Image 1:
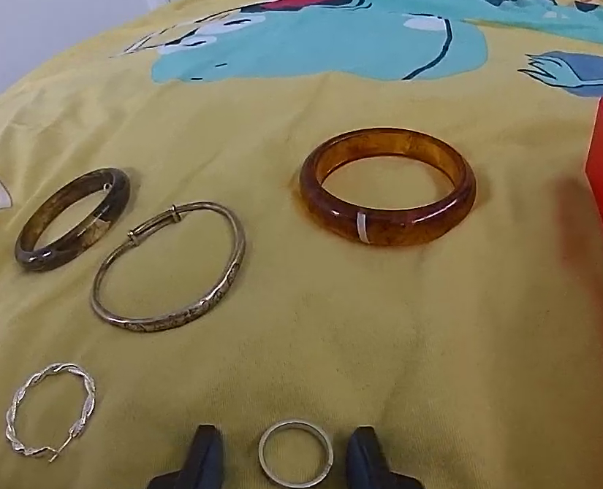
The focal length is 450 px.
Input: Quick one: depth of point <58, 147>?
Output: 30.4 centimeters
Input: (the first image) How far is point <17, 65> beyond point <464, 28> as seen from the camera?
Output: 102.5 centimeters
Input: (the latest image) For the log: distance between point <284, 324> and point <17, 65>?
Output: 182.3 centimeters
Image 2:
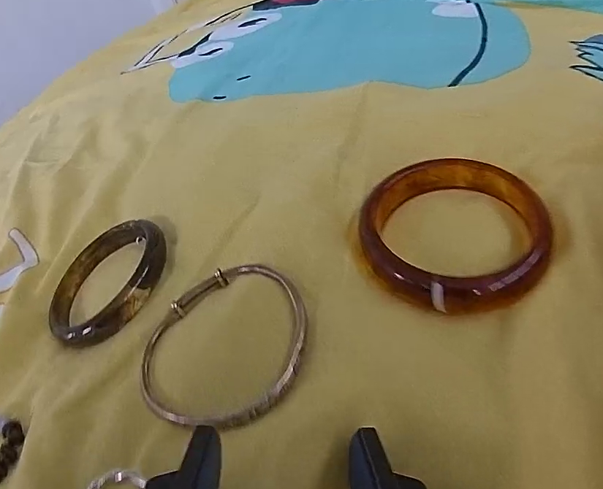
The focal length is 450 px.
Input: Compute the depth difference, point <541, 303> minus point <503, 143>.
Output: -6.1 centimeters
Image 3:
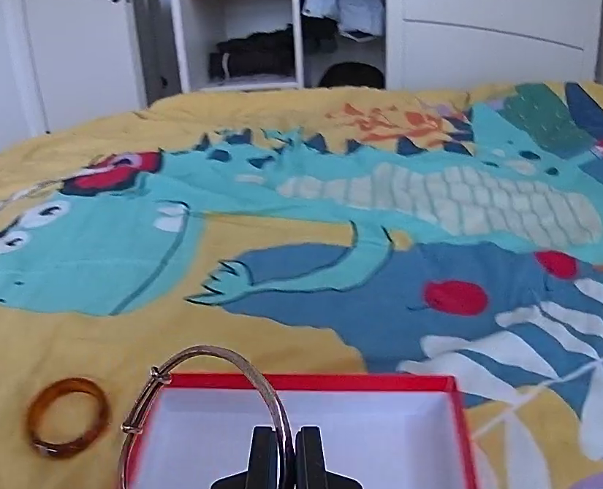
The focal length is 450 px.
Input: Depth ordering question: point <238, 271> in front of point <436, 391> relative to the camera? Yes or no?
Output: No
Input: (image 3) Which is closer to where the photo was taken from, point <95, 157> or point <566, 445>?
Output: Point <566, 445>
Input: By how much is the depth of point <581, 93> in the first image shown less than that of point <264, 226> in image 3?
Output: 27.8 centimeters
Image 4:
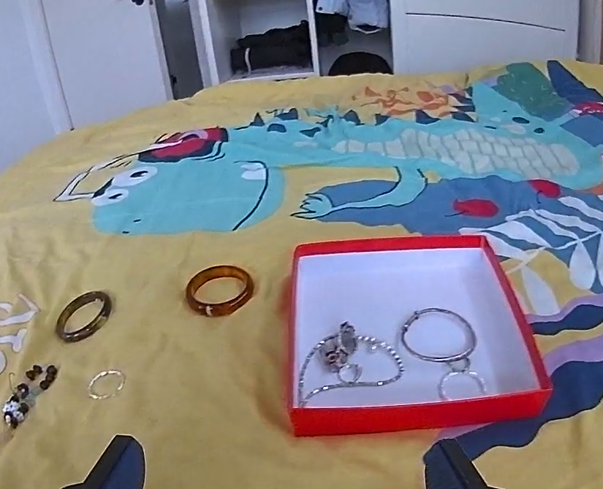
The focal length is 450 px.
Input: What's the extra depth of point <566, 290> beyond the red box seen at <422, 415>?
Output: 11.9 centimeters
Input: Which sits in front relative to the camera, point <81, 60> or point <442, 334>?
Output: Point <442, 334>
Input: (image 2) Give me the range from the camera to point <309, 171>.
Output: 21.4 centimeters
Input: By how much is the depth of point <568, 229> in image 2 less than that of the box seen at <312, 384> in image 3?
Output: 13.2 centimeters
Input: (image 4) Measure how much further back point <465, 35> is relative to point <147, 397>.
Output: 107.3 centimeters
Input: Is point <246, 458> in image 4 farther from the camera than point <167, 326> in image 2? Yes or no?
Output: Yes
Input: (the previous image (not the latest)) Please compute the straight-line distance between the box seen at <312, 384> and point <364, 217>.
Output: 27.9 centimeters
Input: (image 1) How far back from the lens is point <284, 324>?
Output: 14.2 centimeters
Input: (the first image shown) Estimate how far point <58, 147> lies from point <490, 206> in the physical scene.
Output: 29.7 centimeters
